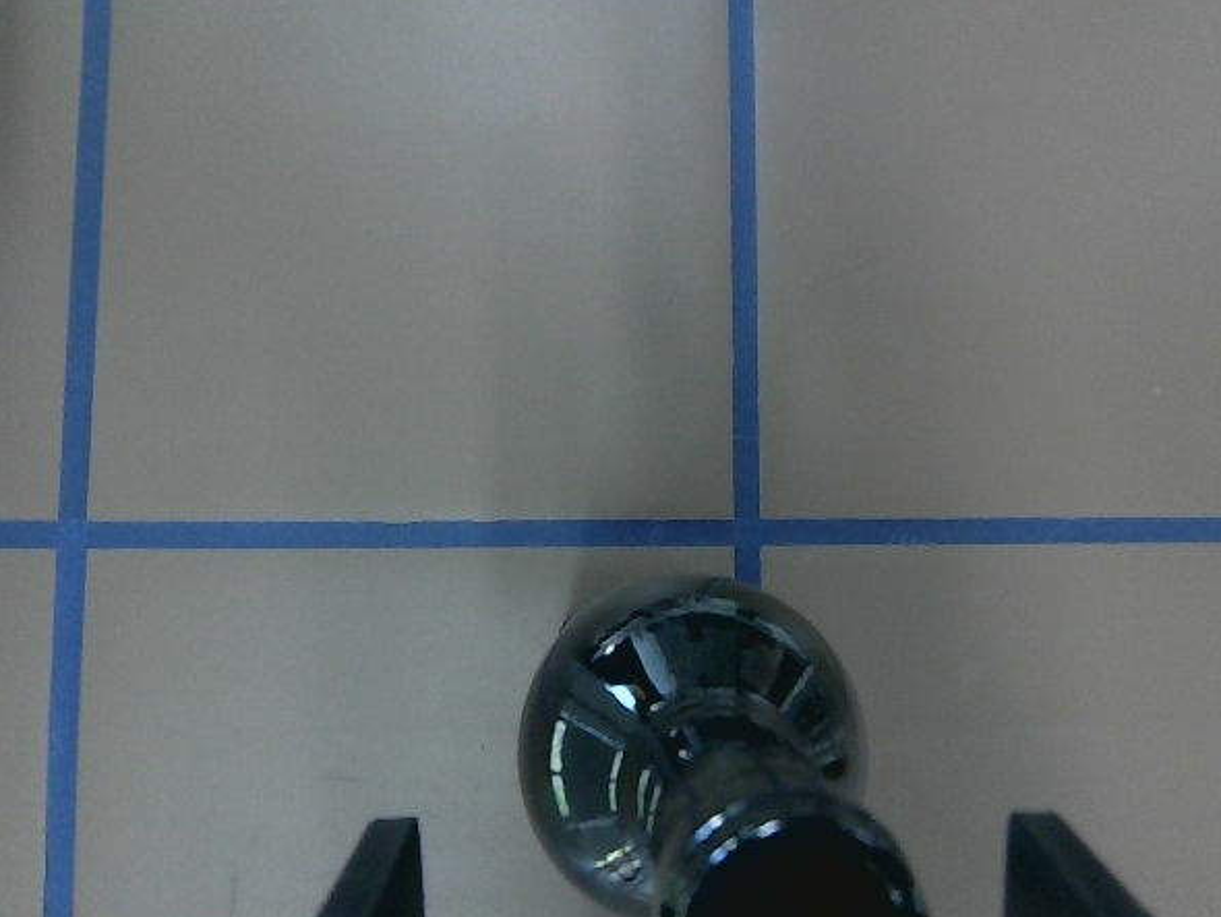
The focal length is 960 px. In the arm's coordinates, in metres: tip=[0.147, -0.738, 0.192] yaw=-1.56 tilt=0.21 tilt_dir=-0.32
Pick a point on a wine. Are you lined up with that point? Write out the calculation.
Wine: at (679, 737)
Spot straight below the gripper: (706, 837)
Offset right in the image ~ -0.005 m
Offset up in the image ~ 0.017 m
Image right, in the arm's axes = (cos(yaw), sin(yaw)) = (cos(-1.56), sin(-1.56)) = (0.011, -1.000)
Image up, in the arm's axes = (-sin(yaw), cos(yaw)) = (1.000, 0.011)
Move = offset right * image right + offset up * image up = -0.005 * (0.011, -1.000) + 0.017 * (1.000, 0.011) = (0.017, 0.005) m
New position = tip + move = (0.147, -0.738) + (0.017, 0.005) = (0.164, -0.733) m
Distance to move = sqrt(0.017**2 + 0.005**2) = 0.018 m
Lined up (within 0.02 m)? 0.018 < 0.02, so yes
